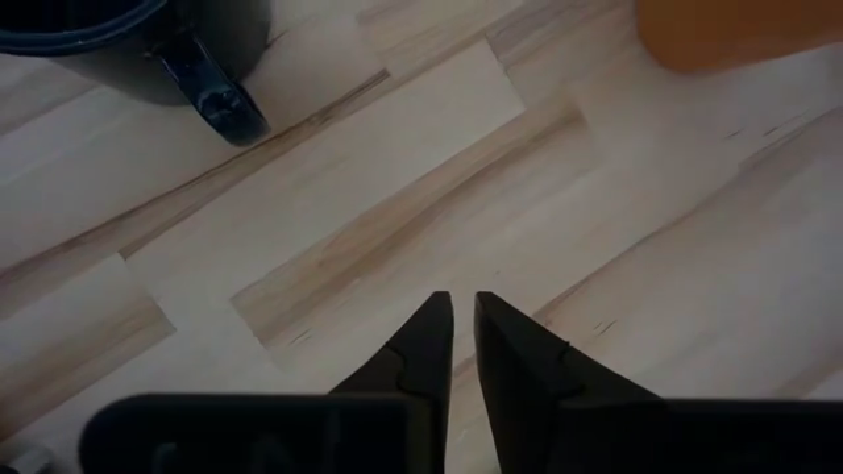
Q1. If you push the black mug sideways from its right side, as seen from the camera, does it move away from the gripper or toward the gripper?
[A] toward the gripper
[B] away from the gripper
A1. [B] away from the gripper

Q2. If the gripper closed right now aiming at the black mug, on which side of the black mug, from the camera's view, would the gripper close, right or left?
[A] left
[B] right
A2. [B] right

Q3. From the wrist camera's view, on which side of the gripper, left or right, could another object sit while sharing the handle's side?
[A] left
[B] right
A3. [A] left

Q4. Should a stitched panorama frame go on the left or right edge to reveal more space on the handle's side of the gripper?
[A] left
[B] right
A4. [A] left

